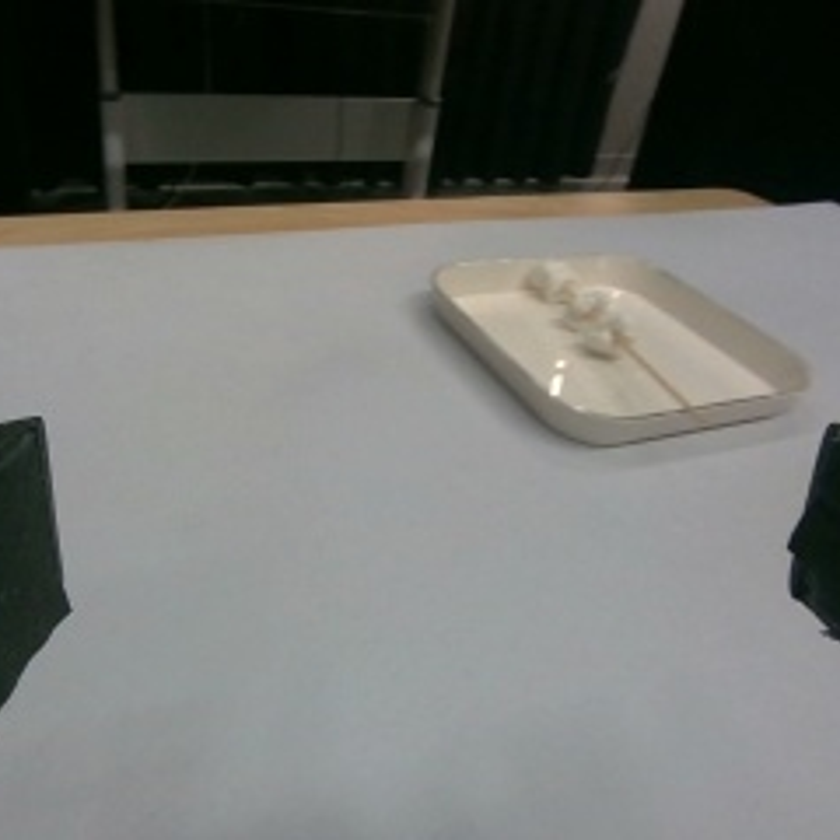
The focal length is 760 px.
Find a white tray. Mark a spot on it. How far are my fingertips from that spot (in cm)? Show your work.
Where the fingertips would meet: pixel (418, 471), depth ≈ 11.4 cm
White tray: pixel (705, 376), depth ≈ 37.8 cm
Forward = object depth - fingertip depth = 37.8 - 11.4 = 26.4 cm
Right of the fingertips ≈ 16.6 cm
Down from the fingertips ≈ -3.0 cm
Straight-line distance = √(forward² + right² + down²) = √(26.4² + 16.6² + (-3.0)²) = 31.3 cm
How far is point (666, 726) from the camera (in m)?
0.212
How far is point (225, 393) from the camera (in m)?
0.324
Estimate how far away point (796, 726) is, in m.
0.217
